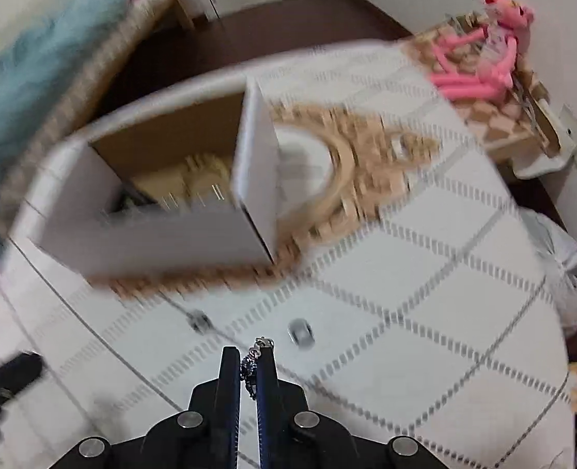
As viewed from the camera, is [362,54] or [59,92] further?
[59,92]

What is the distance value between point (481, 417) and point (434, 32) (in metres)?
0.905

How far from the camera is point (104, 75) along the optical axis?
0.767 m

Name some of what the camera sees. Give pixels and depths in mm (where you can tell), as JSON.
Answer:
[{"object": "thin silver chain", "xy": [263, 345]}, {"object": "open white cardboard box", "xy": [166, 239], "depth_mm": 187}, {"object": "ornate gold-framed mirror", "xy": [357, 156]}]

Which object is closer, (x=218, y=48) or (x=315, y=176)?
(x=315, y=176)

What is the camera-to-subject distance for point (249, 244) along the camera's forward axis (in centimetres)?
19.3

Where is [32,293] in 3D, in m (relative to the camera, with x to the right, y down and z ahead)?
(-0.272, 0.056, 0.255)

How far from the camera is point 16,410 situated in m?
0.184

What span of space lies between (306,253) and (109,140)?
0.210 metres

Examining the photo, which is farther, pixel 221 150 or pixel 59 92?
pixel 59 92

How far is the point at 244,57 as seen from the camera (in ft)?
4.536

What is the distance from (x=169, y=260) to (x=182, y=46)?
2037mm

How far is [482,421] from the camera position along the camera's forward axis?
0.132 meters

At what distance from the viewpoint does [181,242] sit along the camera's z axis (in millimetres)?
191

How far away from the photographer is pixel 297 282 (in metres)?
0.203

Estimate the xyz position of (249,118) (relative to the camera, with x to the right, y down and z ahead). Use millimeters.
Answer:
(-23, -74, 191)

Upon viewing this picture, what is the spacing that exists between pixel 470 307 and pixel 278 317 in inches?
4.81

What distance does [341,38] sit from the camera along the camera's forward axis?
1.310m
